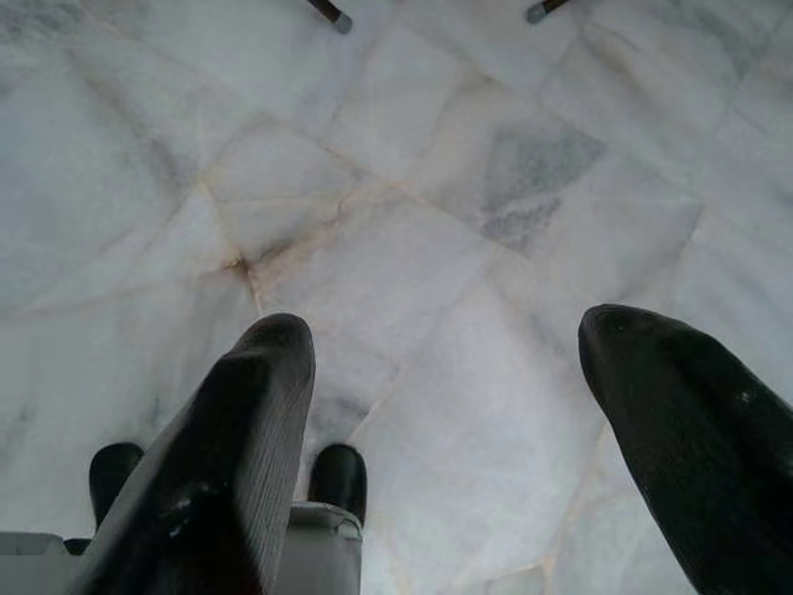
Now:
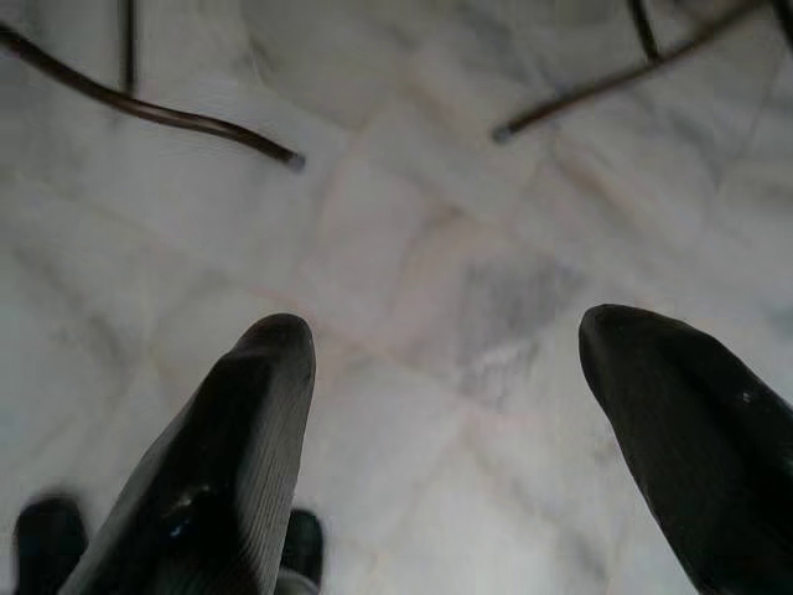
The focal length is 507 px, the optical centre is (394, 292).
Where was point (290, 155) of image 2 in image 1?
[338, 15]
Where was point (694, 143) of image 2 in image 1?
[720, 35]
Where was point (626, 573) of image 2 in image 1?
hidden
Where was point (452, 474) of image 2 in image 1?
[474, 302]
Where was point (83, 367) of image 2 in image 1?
[141, 185]
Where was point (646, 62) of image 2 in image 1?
out of view
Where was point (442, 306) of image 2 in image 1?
[473, 159]
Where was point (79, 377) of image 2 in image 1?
[138, 193]
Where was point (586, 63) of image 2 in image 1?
out of view
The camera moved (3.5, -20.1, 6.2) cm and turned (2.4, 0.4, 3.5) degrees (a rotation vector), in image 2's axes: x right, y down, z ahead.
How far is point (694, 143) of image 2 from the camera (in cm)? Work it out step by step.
Same point in image 1: (720, 35)
Lens distortion: small
Without the rotation = (720, 35) rotated by (-2.4, -0.4, -3.5) degrees = (693, 44)
Shift in y = 44 − 143 = -99 px
Pixels from centre = 44 − 292 = -248 px
Depth = (focal length × move down − pixels from centre × move ahead) / shift = (507 × (-20.1) − (-248) × 6.2) / (-99) = (-10190.7 − (-1537.6)) / (-99) = -8653.1 / (-99) = 87.4 cm
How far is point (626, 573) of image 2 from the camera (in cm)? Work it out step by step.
Same point in image 1: hidden, so can't triangulate
Estimated depth ≈ 64.5 cm
